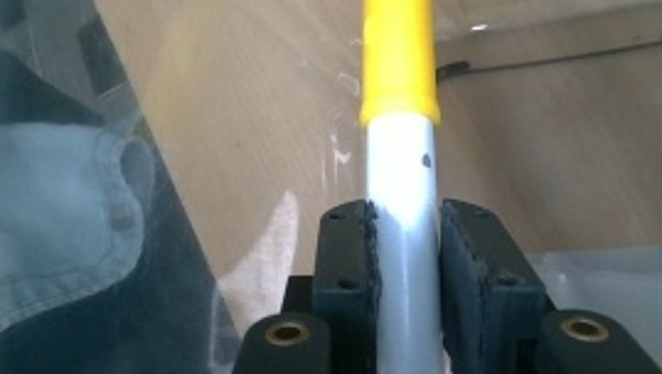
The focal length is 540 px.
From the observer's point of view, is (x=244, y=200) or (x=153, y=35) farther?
(x=153, y=35)

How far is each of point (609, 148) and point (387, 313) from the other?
10.3 cm

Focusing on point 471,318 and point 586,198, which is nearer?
point 471,318

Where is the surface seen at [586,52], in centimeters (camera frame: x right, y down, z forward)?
(7.8, -4.1, 15.9)

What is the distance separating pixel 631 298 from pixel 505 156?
2.16 inches

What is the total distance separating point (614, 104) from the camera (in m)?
0.155

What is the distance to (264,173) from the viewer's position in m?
0.196

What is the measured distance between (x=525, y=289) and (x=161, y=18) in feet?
0.648

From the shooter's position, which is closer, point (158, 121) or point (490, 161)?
point (490, 161)

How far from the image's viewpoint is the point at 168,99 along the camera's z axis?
0.711 feet

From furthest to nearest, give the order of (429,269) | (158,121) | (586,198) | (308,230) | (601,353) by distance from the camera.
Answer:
(158,121)
(308,230)
(586,198)
(429,269)
(601,353)

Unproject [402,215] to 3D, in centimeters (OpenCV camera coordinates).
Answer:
(1.3, 0.5, 9.4)

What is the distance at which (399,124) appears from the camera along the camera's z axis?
0.098 m

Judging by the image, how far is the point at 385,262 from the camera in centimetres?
9.3

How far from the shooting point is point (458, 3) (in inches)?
6.95

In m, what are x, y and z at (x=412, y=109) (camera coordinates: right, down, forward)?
(0.015, -0.014, 0.099)

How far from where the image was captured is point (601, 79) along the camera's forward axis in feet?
0.515

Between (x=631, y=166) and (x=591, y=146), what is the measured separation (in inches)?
0.48

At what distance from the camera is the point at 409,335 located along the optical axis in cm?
8.6

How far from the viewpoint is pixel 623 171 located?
5.97 inches

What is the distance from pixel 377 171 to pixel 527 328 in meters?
0.040

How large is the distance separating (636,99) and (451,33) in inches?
2.37

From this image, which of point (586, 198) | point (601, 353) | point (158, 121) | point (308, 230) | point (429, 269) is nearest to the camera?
point (601, 353)
